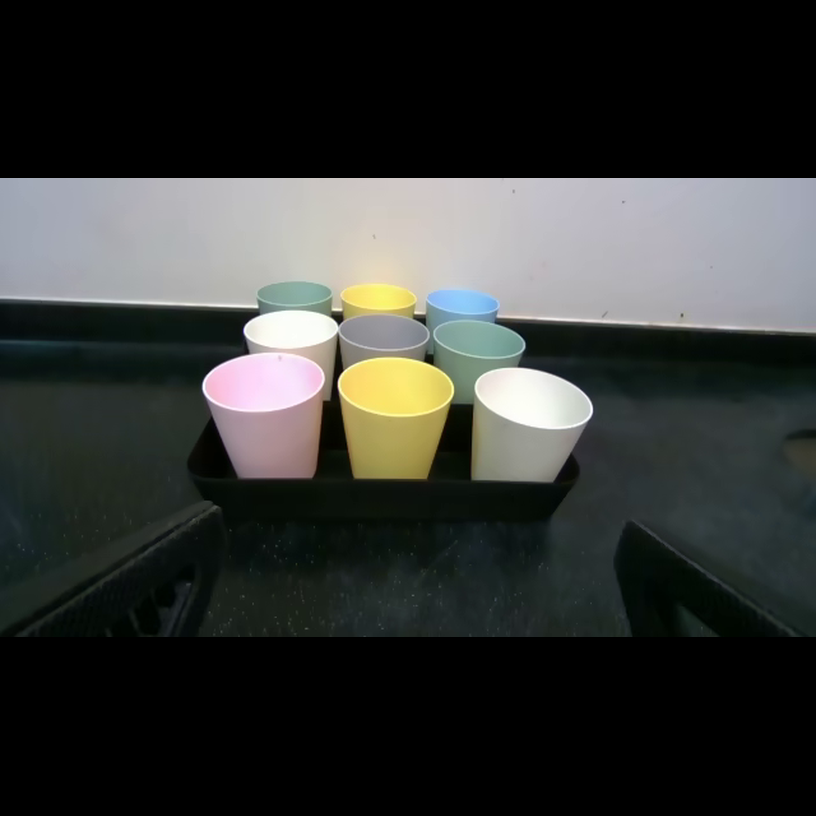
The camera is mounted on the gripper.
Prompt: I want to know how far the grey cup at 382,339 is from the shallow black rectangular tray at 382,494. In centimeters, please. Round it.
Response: 15

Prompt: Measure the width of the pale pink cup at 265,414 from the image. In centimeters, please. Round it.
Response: 7

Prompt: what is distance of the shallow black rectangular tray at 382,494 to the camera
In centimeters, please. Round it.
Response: 27

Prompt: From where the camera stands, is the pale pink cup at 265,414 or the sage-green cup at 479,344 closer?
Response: pale pink cup

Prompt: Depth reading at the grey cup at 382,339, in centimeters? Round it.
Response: 37

